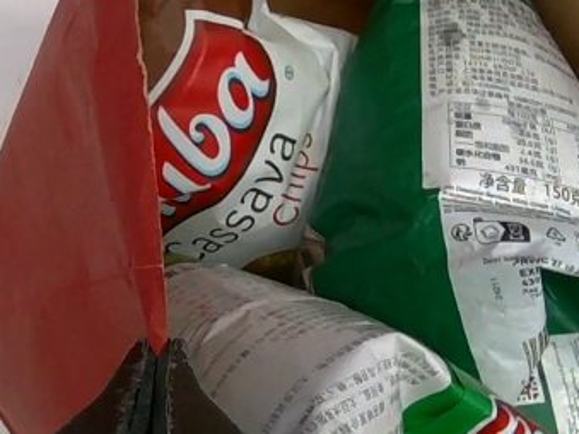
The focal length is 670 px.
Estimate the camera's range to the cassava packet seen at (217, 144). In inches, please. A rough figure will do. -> 9
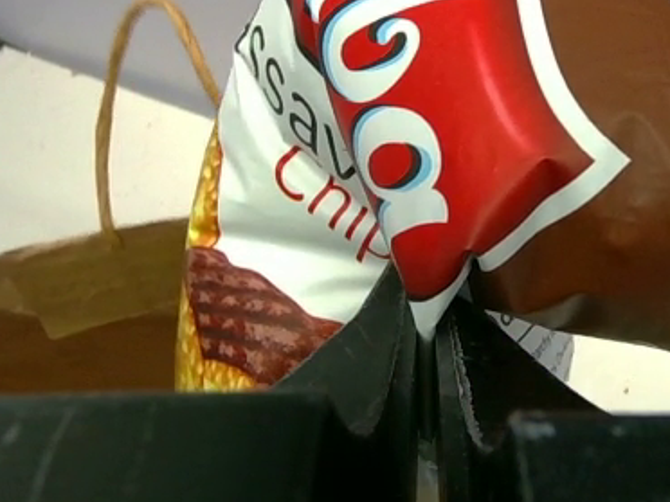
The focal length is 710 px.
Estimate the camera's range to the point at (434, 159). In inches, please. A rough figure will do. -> 4
